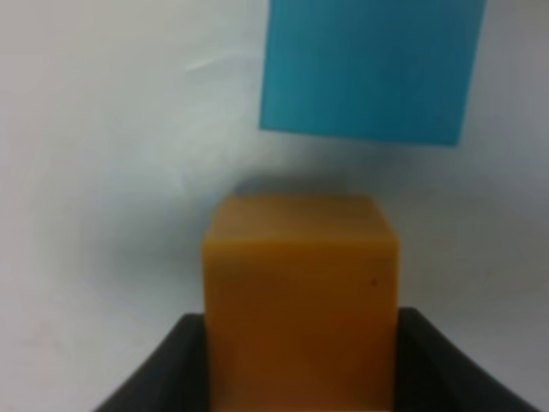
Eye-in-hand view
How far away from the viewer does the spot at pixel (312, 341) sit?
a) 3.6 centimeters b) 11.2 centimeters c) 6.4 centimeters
b)
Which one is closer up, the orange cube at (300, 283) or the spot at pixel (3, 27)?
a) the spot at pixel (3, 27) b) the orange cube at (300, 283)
b)
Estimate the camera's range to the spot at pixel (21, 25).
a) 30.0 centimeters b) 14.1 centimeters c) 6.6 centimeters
b)
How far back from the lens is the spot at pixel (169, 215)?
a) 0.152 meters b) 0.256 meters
a)
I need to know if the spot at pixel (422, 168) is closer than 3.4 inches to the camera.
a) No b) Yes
a)
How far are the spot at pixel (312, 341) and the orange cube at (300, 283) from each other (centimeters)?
1.3 centimeters
